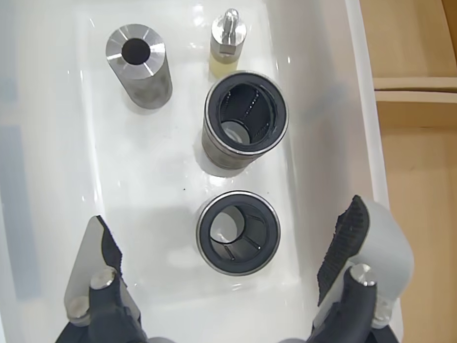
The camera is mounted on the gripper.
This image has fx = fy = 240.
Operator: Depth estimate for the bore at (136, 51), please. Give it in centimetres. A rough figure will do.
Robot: Around 15 centimetres
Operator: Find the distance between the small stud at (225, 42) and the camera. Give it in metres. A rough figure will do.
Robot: Around 0.16 metres
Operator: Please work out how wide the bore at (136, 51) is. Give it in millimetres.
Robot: Around 17 millimetres
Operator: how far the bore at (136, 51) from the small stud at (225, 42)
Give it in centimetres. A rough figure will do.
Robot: Around 6 centimetres
